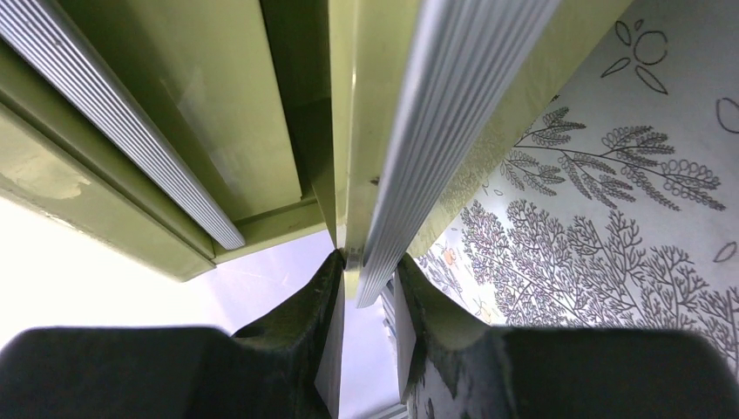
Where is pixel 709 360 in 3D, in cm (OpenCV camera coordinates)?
(2.9, 1.3, 3.2)

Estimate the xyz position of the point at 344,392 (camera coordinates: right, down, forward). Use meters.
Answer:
(-0.050, 0.316, 0.665)

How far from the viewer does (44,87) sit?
95 millimetres

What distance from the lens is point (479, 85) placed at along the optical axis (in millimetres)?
52

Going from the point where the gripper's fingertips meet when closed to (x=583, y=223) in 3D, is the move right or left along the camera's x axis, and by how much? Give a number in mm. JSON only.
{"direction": "right", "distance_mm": 73}

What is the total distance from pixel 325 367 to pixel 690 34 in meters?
0.110

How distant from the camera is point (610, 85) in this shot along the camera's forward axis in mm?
103

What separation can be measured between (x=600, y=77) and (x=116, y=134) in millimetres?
142

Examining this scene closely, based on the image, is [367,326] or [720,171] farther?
[367,326]

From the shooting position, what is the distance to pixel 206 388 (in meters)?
0.036

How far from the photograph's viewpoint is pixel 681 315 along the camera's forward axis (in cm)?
10.3

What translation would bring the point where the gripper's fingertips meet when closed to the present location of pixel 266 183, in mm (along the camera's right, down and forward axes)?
(-55, -34, 49)

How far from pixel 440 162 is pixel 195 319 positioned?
53.5 centimetres

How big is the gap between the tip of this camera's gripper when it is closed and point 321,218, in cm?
9.4

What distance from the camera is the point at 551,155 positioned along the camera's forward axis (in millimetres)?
133

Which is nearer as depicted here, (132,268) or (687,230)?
(687,230)

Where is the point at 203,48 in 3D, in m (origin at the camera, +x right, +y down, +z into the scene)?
(-0.052, -0.051, 0.114)

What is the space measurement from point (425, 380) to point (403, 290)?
4.5 cm

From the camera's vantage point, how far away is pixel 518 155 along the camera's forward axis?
151mm

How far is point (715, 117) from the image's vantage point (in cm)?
8.1

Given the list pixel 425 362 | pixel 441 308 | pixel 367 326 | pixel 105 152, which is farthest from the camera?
pixel 367 326

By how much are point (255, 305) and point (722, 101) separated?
53.6 centimetres

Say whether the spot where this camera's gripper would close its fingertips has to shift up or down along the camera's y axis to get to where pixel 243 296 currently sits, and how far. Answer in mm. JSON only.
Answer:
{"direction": "down", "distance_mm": 96}

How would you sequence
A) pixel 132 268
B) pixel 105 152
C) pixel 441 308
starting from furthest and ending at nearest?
pixel 132 268 → pixel 105 152 → pixel 441 308

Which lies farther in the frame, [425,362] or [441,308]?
[441,308]

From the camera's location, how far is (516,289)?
0.613 feet
